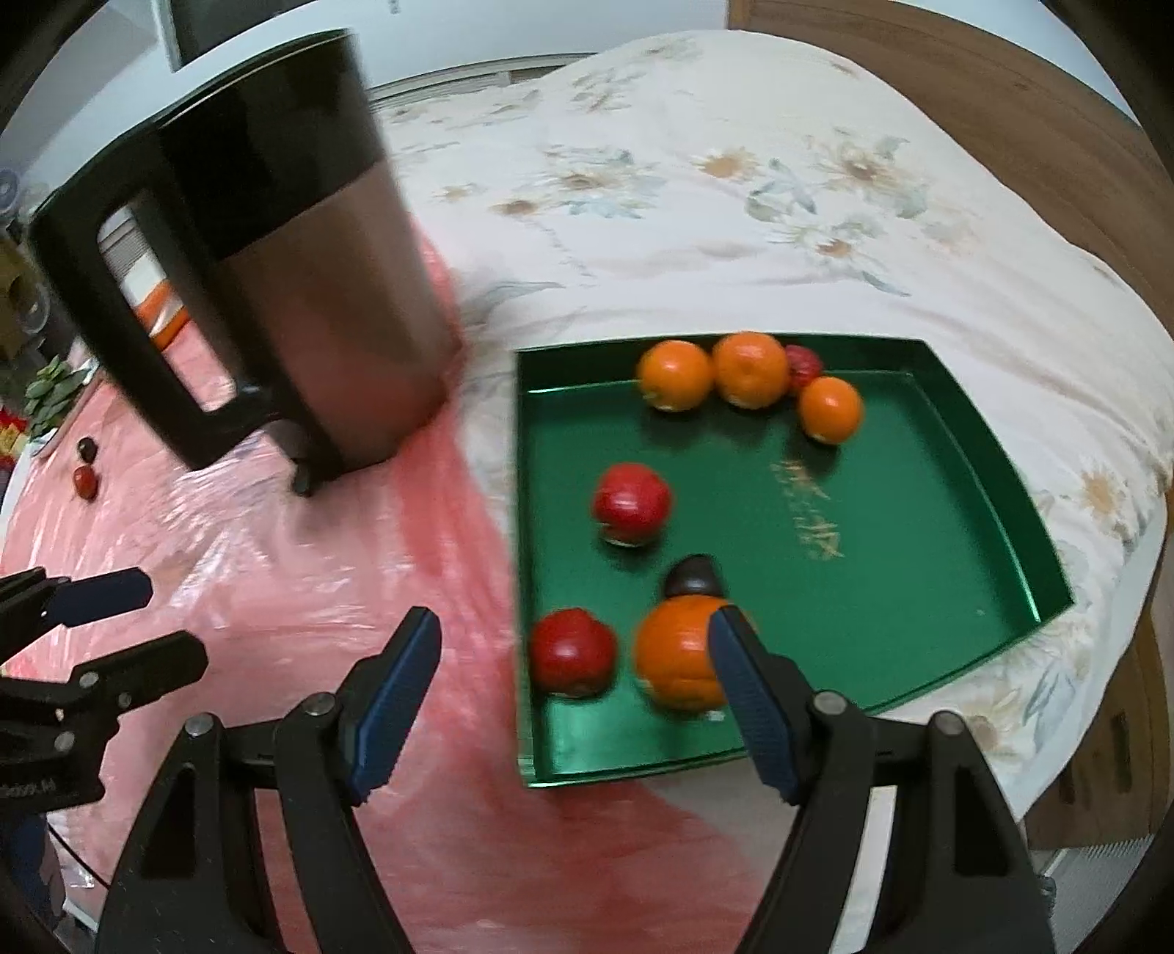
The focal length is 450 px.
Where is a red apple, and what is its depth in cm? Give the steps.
Position in the image: (630, 502)
Edge pixels: (618, 546), (645, 466)
Span in pixels = sqrt((645 - 618)**2 + (546 - 466)**2) = 84 px
Actual span ~ 3.6 cm
Distance = focal length * actual span / span in pixels = 450 * 3.6 / 84 = 19.3 cm
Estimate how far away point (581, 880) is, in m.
0.113
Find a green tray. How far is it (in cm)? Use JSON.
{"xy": [954, 514], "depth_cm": 20.1}
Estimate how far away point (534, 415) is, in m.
0.258
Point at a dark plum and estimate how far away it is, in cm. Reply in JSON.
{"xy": [693, 577], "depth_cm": 17.2}
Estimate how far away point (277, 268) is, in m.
0.142
